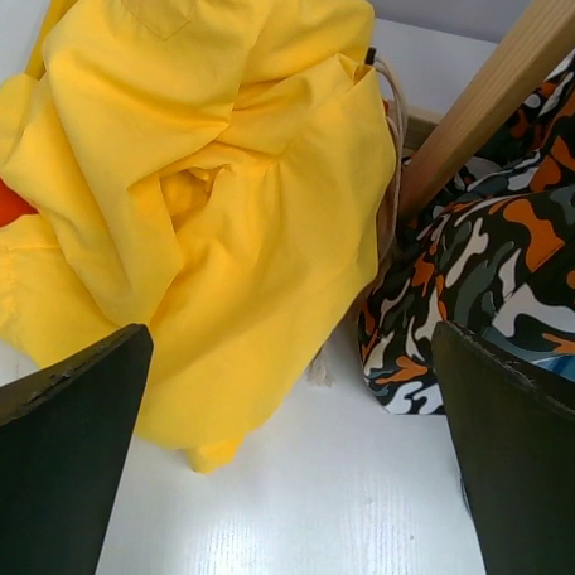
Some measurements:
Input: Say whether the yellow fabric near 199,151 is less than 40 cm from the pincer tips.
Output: yes
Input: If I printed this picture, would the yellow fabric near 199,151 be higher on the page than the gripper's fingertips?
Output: yes
